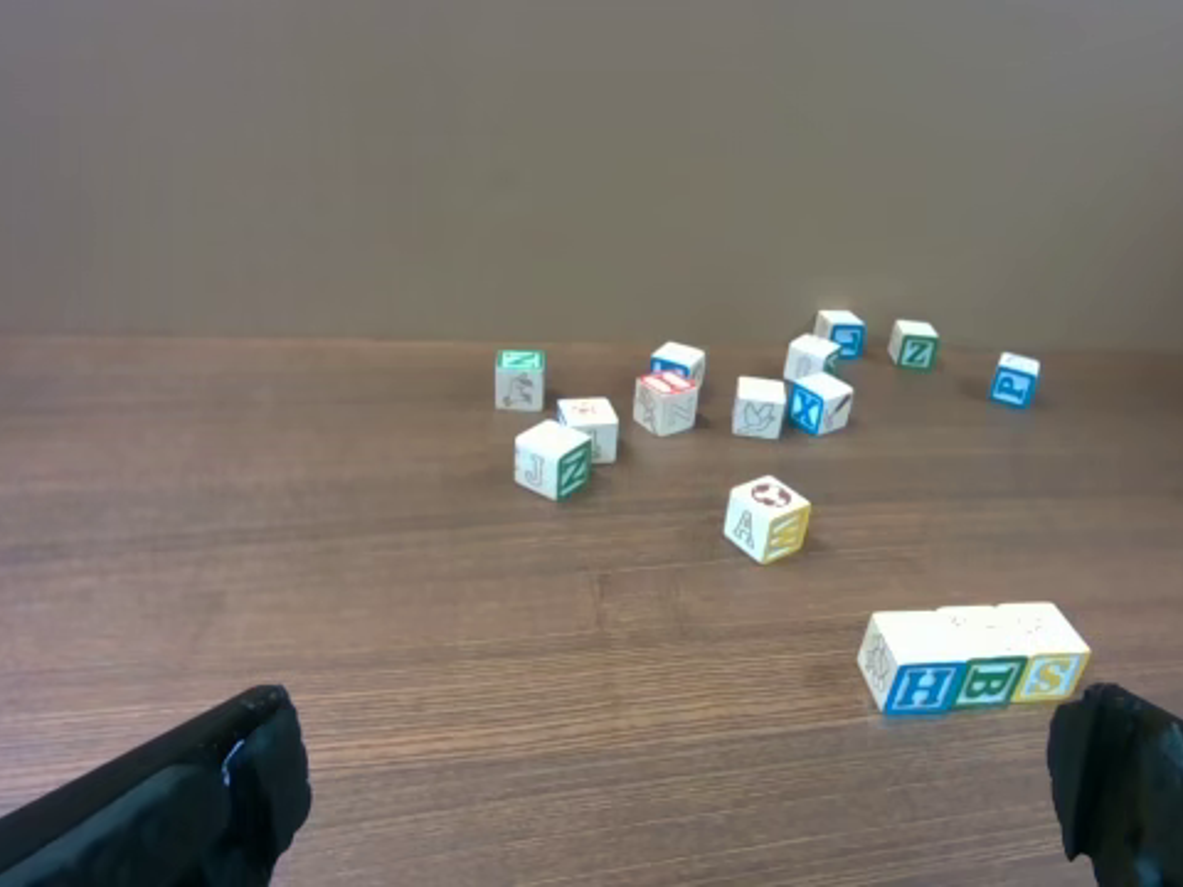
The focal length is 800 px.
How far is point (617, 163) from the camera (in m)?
0.568
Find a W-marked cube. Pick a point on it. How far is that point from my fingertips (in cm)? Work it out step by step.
Where the fingertips would meet: at (684, 729), depth ≈ 9.5 cm
W-marked cube: at (666, 392), depth ≈ 50.1 cm
Forward = object depth - fingertip depth = 50.1 - 9.5 = 40.6 cm
Right of the fingertips ≈ -1.5 cm
Down from the fingertips ≈ -6.7 cm
Straight-line distance = sqrt(forward^2 + right^2 + down^2) = sqrt(40.6^2 + (-1.5)^2 + (-6.7)^2) = 41.2 cm
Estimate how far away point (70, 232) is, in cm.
51.3
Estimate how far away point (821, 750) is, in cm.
31.0
